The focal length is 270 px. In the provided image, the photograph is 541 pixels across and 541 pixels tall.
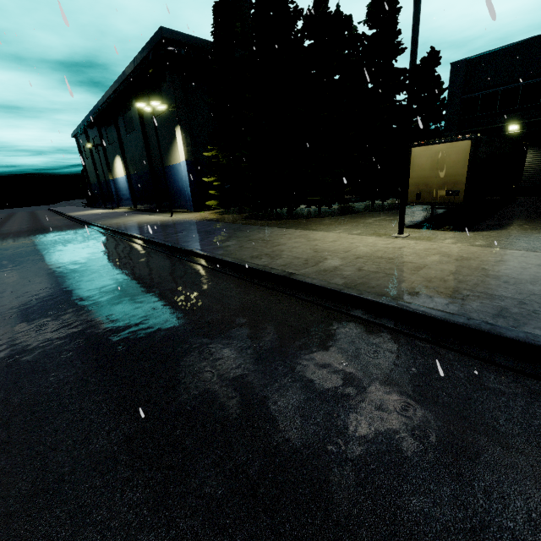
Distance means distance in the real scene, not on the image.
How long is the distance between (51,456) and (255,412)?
228 centimetres

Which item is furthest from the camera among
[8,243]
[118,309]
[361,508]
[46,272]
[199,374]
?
[8,243]

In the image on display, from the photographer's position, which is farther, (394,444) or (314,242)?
(314,242)

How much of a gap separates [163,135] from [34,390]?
32.4 meters

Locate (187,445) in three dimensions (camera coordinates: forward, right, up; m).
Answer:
(2.97, -0.92, -1.92)

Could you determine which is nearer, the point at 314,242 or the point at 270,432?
the point at 270,432

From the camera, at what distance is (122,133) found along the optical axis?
39.5m

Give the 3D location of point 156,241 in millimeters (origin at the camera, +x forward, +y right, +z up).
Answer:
(13508, -5678, 1456)

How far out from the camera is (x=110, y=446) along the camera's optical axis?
9.94 ft

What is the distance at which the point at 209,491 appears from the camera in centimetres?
250

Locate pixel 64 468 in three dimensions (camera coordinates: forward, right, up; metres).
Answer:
(2.82, -2.15, -2.07)

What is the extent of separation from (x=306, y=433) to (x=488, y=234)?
1117 centimetres

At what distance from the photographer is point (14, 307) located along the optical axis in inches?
288

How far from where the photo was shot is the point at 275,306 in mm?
6078

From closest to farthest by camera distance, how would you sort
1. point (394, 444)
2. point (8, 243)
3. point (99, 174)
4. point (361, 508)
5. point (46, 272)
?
point (361, 508) → point (394, 444) → point (46, 272) → point (8, 243) → point (99, 174)

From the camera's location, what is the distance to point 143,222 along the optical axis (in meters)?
22.3

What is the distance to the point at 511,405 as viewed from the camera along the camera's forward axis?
312 centimetres

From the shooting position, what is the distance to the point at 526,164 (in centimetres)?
1984

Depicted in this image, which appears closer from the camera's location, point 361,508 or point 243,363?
point 361,508

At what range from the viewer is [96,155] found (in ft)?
173

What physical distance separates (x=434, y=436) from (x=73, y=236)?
23.8 m

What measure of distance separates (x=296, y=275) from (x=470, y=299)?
3.67 m

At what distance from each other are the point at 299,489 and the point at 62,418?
3.09 m
